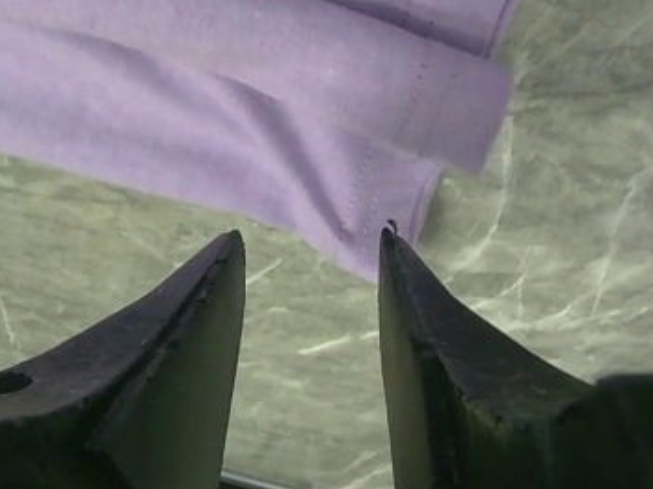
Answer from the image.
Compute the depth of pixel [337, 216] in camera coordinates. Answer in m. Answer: about 0.207 meters
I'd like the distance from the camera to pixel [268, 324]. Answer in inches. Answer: about 10.8 inches
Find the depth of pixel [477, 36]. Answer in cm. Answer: about 15.9 centimeters
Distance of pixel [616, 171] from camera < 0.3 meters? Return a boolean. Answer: true
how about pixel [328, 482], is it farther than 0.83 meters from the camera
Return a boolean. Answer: false
